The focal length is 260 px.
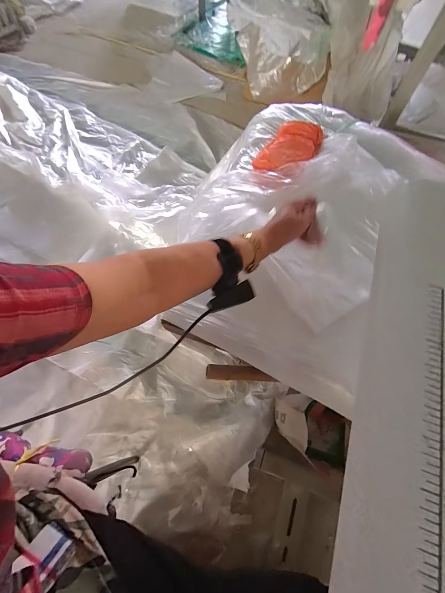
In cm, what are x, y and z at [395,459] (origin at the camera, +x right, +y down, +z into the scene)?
(11.7, 11.0, 17.8)

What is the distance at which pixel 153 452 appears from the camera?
741 mm

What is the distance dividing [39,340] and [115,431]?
0.701 meters

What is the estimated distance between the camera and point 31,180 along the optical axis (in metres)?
1.164

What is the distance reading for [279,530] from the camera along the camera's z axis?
65.3 cm

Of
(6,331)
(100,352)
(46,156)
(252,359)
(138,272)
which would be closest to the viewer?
(6,331)

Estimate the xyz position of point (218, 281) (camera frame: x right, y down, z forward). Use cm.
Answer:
(-0.5, -2.1, 35.7)

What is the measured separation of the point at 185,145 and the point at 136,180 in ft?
1.102

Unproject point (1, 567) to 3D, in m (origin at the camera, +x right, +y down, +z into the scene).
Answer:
(-0.147, 0.180, 0.175)

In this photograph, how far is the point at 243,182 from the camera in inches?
23.88

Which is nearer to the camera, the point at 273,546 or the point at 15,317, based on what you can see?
the point at 15,317

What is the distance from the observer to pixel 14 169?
3.885ft

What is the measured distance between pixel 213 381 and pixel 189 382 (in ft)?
0.243

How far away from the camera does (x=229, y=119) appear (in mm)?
1528

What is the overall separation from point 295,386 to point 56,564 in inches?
13.89

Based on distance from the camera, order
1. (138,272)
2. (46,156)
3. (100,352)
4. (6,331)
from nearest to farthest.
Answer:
1. (6,331)
2. (138,272)
3. (100,352)
4. (46,156)

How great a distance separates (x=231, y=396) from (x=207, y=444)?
14.7 centimetres

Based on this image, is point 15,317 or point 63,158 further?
point 63,158

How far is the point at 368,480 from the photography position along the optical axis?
0.598ft

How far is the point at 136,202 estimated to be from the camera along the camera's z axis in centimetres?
105.4

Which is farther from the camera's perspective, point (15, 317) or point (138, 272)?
point (138, 272)

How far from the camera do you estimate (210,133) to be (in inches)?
55.27

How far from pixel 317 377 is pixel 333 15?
144.4 centimetres
